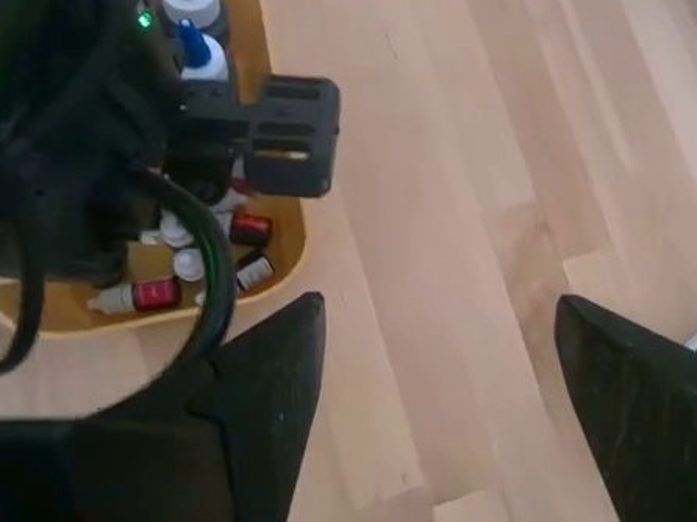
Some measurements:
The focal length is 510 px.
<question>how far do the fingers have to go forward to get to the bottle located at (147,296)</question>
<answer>16.1 cm</answer>
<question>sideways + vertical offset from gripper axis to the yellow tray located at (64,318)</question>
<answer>18.3 cm to the left, 7.2 cm down</answer>
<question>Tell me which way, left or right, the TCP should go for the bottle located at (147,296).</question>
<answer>Left</answer>
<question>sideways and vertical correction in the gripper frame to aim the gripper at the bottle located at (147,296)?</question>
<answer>15.4 cm to the left, 7.5 cm down</answer>
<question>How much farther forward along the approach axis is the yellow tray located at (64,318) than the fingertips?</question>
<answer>13.1 cm</answer>
